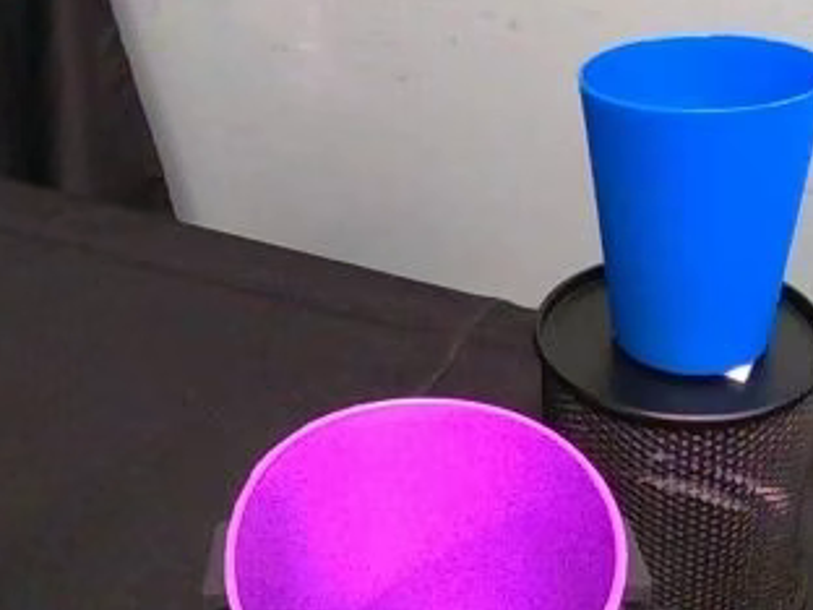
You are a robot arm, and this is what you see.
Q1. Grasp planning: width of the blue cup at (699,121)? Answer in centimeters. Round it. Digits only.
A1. 5

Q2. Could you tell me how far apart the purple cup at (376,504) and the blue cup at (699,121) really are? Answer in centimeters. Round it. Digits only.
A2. 13

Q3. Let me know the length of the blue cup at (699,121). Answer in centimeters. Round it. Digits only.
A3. 10

